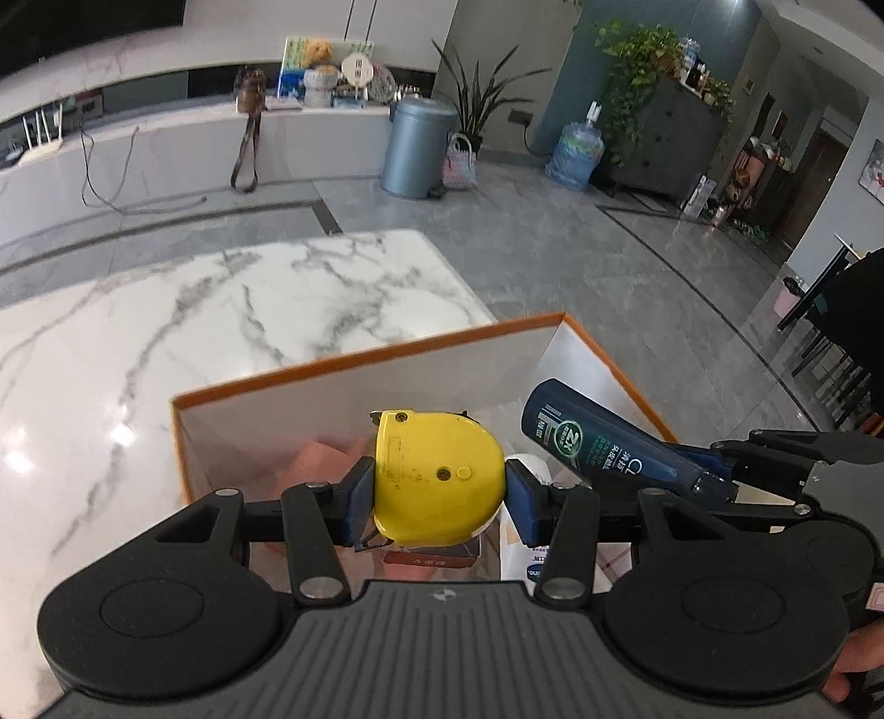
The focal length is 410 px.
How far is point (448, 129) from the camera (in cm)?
138.5
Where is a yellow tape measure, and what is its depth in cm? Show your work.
Position in the image: (440, 485)
Opposite edges: (437, 546), (442, 412)
Size in the image = sqrt((442 - 437)^2 + (546 - 412)^2) = 134 px
Physical size ≈ 4.6 cm
Depth = focal length * physical size / size in the image = 410 * 4.6 / 134 = 14.1 cm
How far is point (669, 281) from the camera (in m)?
1.697
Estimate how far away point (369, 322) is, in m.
0.421
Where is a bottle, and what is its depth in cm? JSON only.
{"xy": [581, 433], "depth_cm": 20.5}
